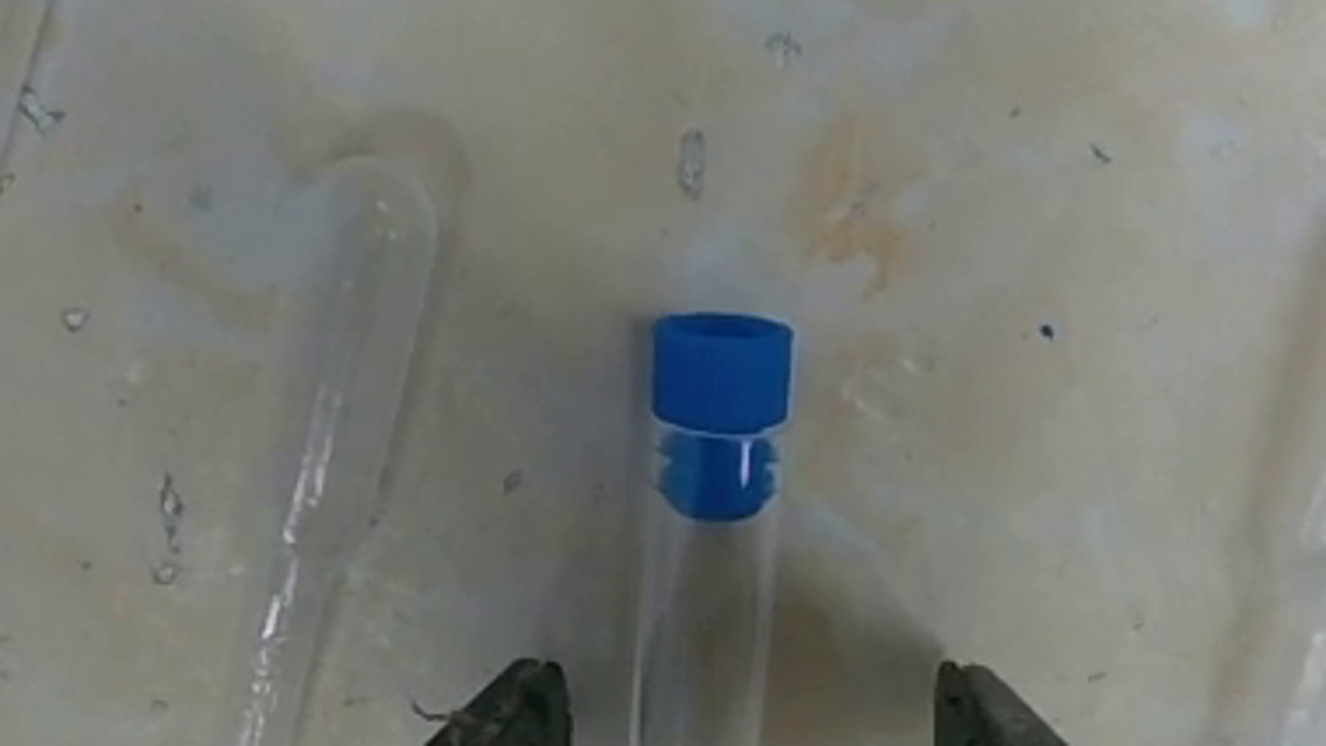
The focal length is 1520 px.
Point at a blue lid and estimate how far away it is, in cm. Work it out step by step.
Location: (718, 351)
Opposite edges: (652, 374), (788, 374)
Span in the image = 788 - 652 = 136 px
Physical span ≈ 1.2 cm
Distance = focal length * physical span / span in the image = 1520 * 1.2 / 136 = 13.4 cm
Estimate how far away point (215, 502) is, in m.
0.147
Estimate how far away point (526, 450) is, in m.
0.146
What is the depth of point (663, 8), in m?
0.133
